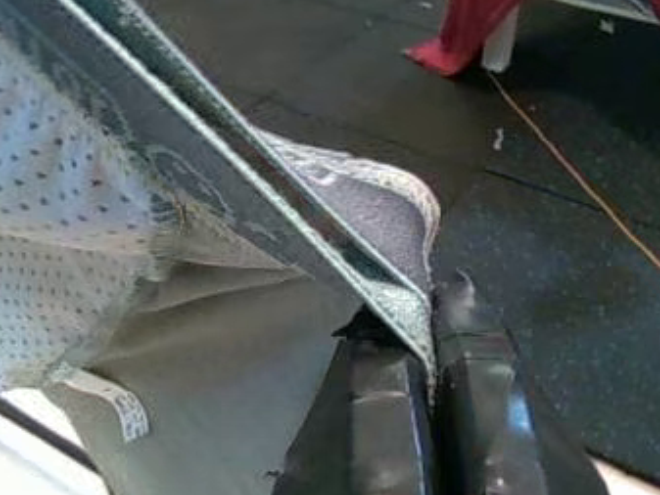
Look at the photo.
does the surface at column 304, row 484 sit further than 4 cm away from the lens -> yep
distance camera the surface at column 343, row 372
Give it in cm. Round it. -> Along the camera's viewing axis, the surface at column 343, row 372 is 8 cm out.
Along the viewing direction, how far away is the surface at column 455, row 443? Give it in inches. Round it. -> The range from the camera to the surface at column 455, row 443 is 3 in.
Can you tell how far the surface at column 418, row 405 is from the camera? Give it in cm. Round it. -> The camera sees the surface at column 418, row 405 at a depth of 7 cm.
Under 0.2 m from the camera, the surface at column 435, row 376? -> yep
